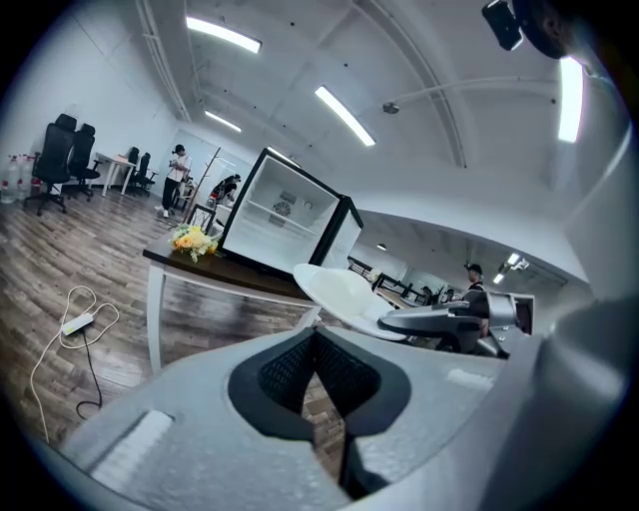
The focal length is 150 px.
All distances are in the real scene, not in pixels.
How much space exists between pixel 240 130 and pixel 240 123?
0.222 metres

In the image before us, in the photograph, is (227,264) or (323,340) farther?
(227,264)

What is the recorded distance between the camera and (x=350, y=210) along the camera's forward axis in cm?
72.5

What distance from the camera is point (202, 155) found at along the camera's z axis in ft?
11.192

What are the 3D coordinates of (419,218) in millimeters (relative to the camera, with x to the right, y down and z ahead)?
(1811, -630, 2333)

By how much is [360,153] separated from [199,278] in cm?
404.1

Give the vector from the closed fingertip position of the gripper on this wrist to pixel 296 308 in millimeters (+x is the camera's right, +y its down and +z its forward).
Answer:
(-316, 746, 1976)

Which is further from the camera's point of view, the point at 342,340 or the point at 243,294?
the point at 243,294

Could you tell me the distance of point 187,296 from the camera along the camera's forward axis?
3.804 feet

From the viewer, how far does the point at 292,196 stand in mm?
813

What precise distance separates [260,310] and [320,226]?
1377 mm

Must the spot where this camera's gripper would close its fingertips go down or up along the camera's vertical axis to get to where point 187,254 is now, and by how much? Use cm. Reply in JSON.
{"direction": "up", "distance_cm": 5.2}

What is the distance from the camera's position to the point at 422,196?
2.372 metres

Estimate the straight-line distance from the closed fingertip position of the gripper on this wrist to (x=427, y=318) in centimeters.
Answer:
11.0

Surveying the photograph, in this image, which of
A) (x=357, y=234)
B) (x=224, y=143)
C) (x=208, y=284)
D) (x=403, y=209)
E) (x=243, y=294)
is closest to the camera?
(x=208, y=284)

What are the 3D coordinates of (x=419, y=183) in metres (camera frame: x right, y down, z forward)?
(2.007, -1.385, 2.466)

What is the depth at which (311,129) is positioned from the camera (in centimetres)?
317.6

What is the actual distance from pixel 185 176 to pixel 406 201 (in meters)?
5.022

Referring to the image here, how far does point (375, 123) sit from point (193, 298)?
12.778 ft

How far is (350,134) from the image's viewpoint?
2796mm

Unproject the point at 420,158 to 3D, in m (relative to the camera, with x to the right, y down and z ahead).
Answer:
(2.130, -1.971, 2.439)

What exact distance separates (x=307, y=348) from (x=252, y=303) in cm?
185.3

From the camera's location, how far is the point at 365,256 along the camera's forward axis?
518.8cm

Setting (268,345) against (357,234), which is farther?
(357,234)

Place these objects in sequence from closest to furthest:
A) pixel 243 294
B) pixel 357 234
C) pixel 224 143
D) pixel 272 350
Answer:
pixel 272 350 < pixel 243 294 < pixel 357 234 < pixel 224 143

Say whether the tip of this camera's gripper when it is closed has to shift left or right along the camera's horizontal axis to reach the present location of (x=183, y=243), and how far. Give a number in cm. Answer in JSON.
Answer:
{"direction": "left", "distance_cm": 46.4}

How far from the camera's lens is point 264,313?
160.9cm
